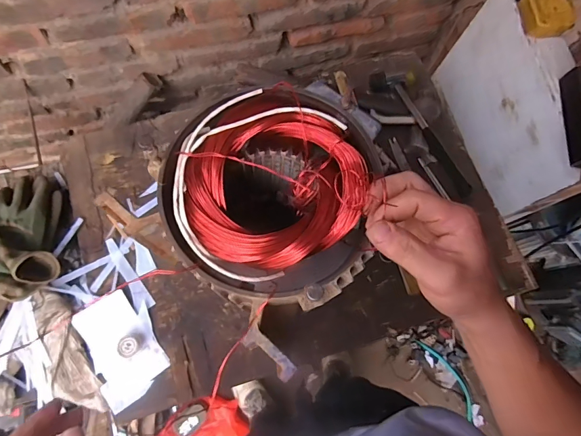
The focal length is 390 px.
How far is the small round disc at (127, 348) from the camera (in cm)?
58.0
